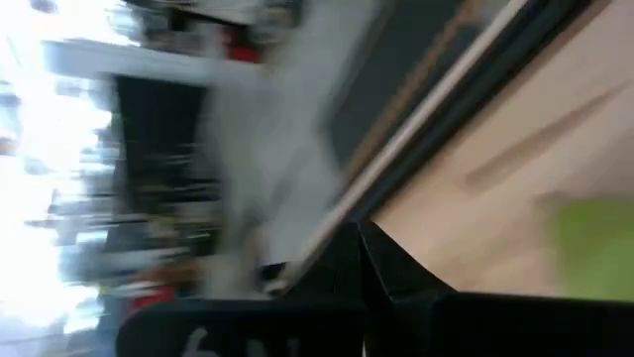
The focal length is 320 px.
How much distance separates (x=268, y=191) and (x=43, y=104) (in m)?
1.952

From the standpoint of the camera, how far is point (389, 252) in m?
0.079

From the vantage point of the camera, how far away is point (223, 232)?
297.9cm

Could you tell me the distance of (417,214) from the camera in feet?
0.930

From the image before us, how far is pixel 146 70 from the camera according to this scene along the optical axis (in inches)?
100.96

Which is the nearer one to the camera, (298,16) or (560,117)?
(560,117)

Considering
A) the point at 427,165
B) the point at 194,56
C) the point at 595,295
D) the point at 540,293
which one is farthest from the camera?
the point at 194,56

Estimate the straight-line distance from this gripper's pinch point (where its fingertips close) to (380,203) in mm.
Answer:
215

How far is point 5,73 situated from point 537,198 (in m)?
3.393

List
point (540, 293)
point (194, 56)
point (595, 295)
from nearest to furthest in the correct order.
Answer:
point (595, 295) < point (540, 293) < point (194, 56)

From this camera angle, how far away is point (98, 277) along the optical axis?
9.084ft

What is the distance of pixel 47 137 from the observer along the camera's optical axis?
2.524m

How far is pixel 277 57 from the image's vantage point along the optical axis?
7.201 feet

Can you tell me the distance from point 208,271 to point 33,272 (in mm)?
1387

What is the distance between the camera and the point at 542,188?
7.47 inches

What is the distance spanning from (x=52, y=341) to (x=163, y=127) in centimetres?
207.6

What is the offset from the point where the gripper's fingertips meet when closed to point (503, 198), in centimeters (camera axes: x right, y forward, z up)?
(11.3, 10.2, 0.6)

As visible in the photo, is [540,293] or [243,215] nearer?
[540,293]

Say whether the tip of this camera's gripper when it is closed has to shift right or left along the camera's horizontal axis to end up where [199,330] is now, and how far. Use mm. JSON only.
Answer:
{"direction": "left", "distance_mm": 23}

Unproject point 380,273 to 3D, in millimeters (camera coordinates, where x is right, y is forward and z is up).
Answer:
(13, 68, -20)

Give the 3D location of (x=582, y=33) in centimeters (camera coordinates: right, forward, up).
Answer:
(14.4, 17.2, 8.0)

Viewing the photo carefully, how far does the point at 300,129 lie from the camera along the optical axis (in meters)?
1.855

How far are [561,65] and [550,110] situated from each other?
0.082 ft

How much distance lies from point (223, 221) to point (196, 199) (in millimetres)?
311

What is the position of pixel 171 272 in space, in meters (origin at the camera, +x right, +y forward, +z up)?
(-1.327, 2.903, -0.838)

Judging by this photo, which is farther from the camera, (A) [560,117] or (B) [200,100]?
(B) [200,100]

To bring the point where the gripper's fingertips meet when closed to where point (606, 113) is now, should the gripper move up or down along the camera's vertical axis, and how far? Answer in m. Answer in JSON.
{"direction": "up", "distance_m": 0.052}
